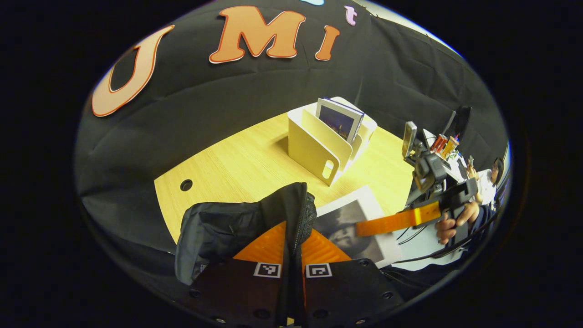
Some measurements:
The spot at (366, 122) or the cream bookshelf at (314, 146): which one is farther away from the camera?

The spot at (366, 122).

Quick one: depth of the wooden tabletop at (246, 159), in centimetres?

About 61 cm.

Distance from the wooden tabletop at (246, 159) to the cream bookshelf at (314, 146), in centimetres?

About 31 cm.

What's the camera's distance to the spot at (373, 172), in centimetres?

About 57 cm.

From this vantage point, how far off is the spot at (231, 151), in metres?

About 0.64 m.

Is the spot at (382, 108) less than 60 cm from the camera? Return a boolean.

False

